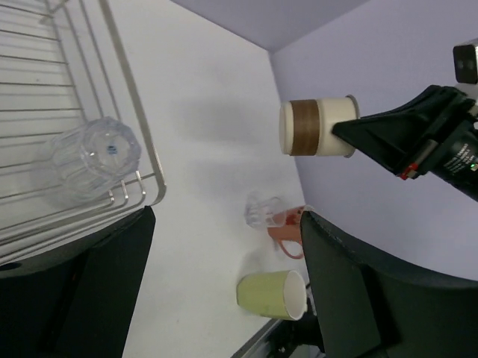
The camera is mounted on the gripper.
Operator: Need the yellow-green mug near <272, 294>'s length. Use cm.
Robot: I'd say 13.0 cm.
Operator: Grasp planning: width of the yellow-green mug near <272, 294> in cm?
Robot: The yellow-green mug near <272, 294>: about 7.7 cm.
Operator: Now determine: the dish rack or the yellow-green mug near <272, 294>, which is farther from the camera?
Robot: The yellow-green mug is farther.
